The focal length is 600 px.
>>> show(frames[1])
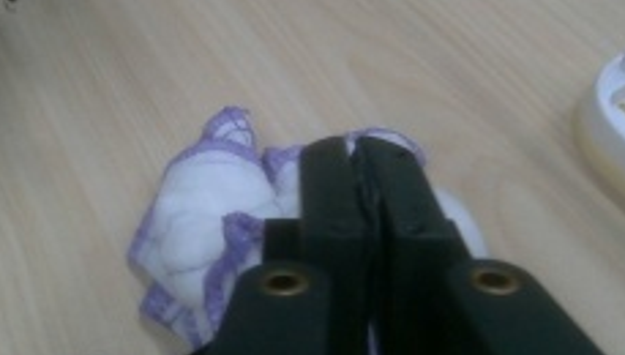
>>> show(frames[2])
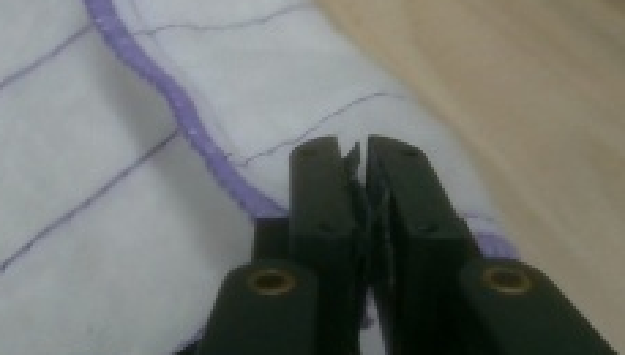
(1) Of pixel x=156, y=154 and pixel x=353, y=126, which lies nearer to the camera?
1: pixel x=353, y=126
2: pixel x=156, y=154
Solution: 1
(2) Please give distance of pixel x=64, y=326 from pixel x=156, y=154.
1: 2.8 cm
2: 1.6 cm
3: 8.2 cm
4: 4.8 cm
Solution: 4
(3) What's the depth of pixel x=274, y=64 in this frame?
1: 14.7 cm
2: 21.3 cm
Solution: 1
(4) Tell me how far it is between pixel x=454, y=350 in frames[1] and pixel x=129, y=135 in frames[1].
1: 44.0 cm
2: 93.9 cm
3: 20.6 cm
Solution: 3
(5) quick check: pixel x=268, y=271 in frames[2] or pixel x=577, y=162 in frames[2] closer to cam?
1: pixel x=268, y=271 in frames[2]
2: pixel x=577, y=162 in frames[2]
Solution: 1
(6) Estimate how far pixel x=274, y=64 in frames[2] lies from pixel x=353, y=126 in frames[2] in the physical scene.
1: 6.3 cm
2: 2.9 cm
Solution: 2
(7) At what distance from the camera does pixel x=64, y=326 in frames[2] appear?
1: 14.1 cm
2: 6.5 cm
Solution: 1
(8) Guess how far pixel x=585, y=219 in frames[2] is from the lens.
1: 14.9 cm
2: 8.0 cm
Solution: 1
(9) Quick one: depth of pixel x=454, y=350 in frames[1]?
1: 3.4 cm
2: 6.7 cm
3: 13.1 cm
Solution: 2
